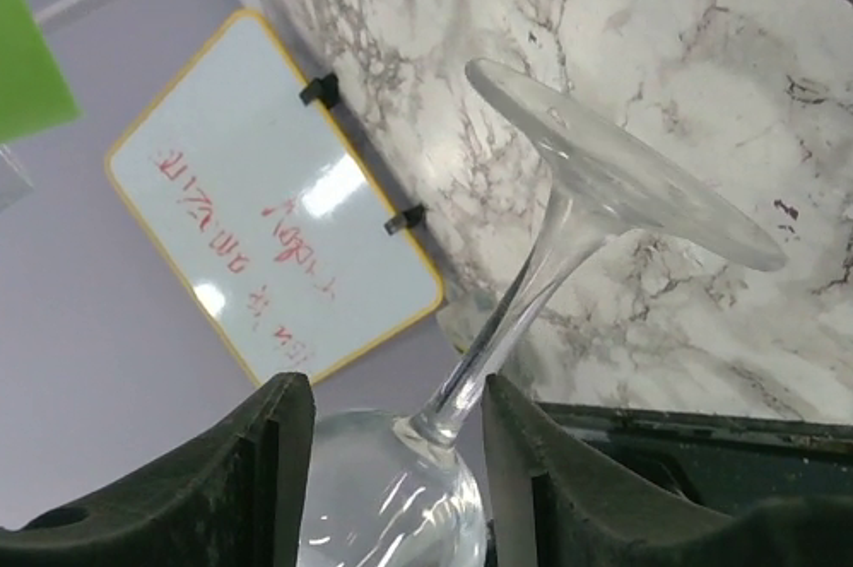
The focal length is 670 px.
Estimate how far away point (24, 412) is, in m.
0.797
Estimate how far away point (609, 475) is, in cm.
8.8
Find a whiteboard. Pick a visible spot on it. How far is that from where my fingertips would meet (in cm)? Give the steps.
Where the fingertips would meet: pixel (394, 393), depth ≈ 14.9 cm
Whiteboard: pixel (241, 180), depth ≈ 70.7 cm
Forward = object depth - fingertip depth = 70.7 - 14.9 = 55.8 cm
Right of the fingertips ≈ -18.3 cm
Down from the fingertips ≈ -15.2 cm
Straight-line distance = √(forward² + right² + down²) = √(55.8² + (-18.3)² + (-15.2)²) = 60.7 cm
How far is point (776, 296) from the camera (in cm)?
25.9
